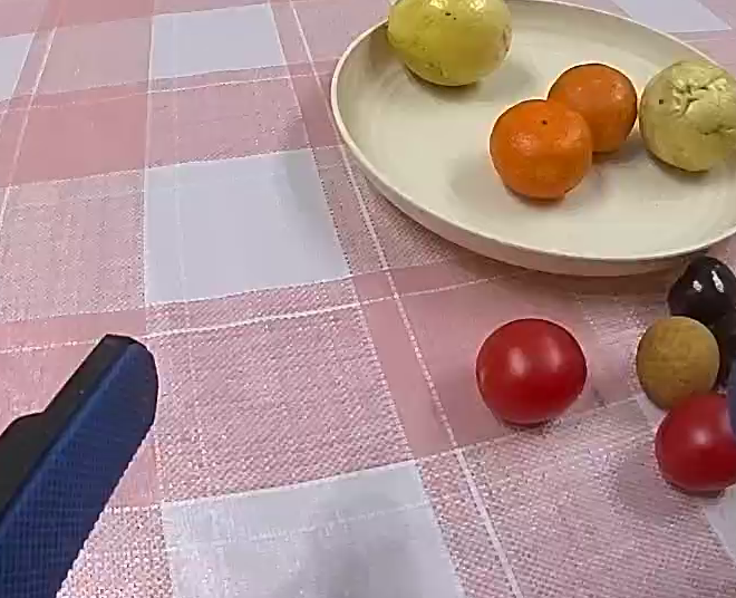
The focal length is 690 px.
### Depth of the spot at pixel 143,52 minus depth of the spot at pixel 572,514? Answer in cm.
15.5 cm

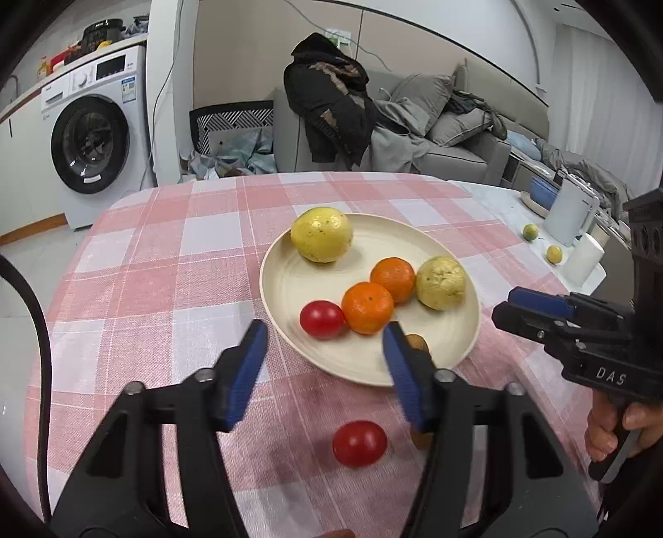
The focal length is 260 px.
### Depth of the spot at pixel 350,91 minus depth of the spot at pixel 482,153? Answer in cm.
-40.4 cm

